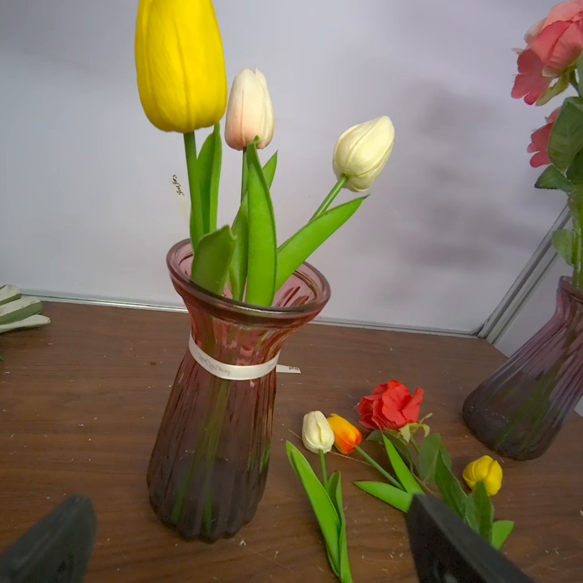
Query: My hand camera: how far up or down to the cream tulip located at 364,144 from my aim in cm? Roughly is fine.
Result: About 8 cm up.
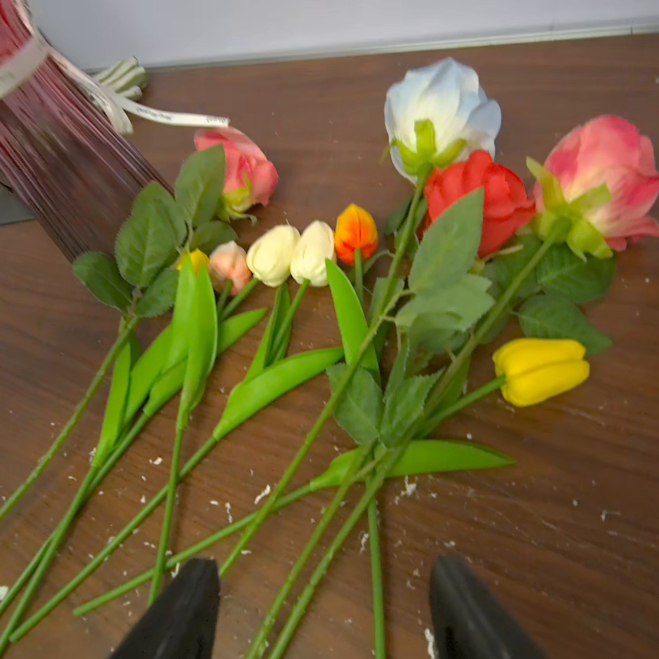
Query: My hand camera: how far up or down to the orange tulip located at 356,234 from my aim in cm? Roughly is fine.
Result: About 3 cm up.
